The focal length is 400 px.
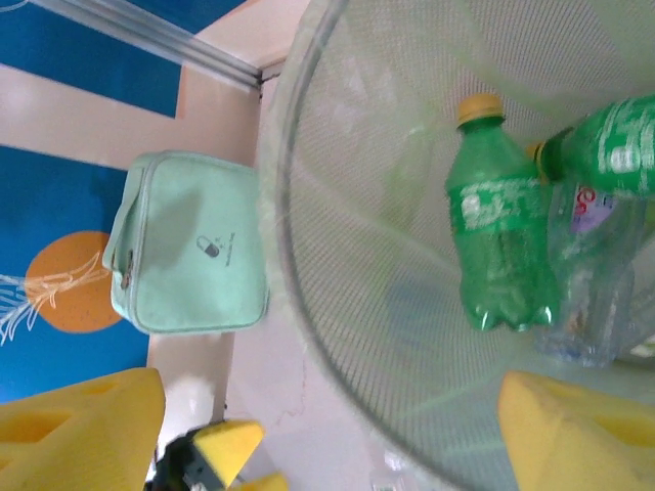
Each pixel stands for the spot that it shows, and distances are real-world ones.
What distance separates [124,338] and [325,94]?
61.3 cm

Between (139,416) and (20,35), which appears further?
(20,35)

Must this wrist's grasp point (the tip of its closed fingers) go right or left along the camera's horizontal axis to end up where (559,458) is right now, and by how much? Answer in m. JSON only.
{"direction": "right", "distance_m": 0.040}

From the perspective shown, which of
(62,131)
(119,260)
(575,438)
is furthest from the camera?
(62,131)

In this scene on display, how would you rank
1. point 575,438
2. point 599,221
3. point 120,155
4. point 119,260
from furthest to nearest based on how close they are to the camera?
point 120,155
point 119,260
point 599,221
point 575,438

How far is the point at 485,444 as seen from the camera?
0.16 metres

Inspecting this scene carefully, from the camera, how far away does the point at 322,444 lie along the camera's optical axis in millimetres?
564

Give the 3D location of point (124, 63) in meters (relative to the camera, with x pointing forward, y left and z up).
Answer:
(0.649, 0.328, 0.296)

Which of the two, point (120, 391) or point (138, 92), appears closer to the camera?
point (120, 391)

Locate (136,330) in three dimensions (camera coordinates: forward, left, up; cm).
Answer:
(69.0, 32.6, -14.7)

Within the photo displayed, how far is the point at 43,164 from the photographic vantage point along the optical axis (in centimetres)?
58.2

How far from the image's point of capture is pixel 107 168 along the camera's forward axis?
64.3 cm

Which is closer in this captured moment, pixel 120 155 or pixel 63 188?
pixel 63 188

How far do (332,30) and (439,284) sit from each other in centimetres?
17.6

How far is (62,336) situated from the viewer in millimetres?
613

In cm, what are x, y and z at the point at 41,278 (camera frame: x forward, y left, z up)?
(59.0, 42.1, -4.9)

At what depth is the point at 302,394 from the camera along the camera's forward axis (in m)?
0.60

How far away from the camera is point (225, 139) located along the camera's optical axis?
2.587ft

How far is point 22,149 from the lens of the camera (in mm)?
564

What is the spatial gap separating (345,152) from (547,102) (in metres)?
0.17

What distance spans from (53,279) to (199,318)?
0.23m

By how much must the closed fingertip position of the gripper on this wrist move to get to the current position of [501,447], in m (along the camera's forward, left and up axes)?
(0.073, -0.073, -0.051)

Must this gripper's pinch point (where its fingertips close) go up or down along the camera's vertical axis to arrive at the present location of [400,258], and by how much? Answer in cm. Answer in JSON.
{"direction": "up", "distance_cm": 2.5}

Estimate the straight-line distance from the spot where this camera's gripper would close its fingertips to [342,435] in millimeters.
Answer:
498

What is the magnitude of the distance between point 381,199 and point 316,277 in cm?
8.2

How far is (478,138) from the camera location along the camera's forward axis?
0.27 m

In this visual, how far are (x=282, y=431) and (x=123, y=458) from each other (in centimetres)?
60.1
